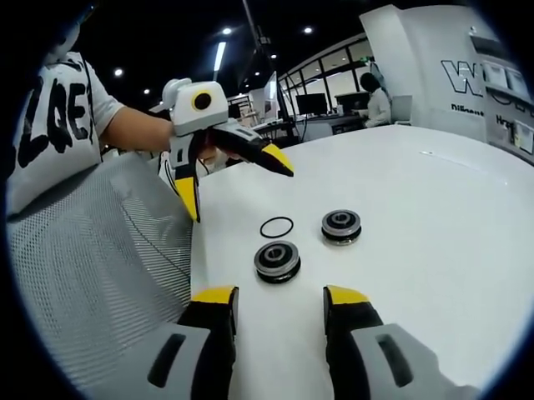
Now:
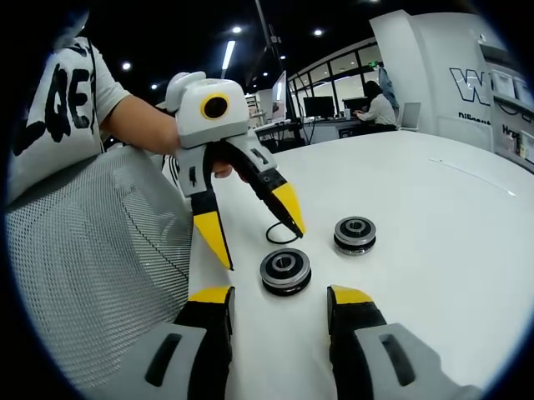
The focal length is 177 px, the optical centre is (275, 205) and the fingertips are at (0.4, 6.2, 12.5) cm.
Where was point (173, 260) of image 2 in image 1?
[175, 261]
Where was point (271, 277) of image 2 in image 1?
[264, 266]
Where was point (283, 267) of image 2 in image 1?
[274, 257]
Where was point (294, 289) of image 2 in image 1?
[285, 276]
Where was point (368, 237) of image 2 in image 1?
[353, 227]
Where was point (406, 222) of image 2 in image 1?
[392, 214]
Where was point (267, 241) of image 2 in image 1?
[261, 235]
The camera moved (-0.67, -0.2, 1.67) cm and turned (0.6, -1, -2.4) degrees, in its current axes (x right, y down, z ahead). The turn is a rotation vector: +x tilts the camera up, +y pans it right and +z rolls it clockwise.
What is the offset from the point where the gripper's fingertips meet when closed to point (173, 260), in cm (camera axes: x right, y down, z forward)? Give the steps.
Match in image 1: (175, 261)
Lens distortion: too large to triangulate
Depth ≈ 18.8 cm
Right of the camera ≈ -12.8 cm
Down from the camera ≈ 7.0 cm
Offset = (right, down, depth) - fingertips = (-12.8, 7.0, 18.8) - (0.4, 6.2, 12.5) = (-13.2, 0.8, 6.3) cm
Between the fingers? no
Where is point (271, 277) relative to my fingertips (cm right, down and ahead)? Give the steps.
Match in image 1: (264, 266)
Lens distortion: small
Corrected for the turn = (264, 266) rotated by (-0.6, 1, 2.4) degrees = (264, 268)
Parallax in y = 268 - 277 = -9 px, too small to triangulate
Depth ≈ 13.2 cm
Right of the camera ≈ -0.3 cm
Down from the camera ≈ 5.7 cm
Offset = (right, down, depth) - fingertips = (-0.3, 5.7, 13.2) - (0.4, 6.2, 12.5) = (-0.7, -0.5, 0.7) cm
Between the fingers? maybe
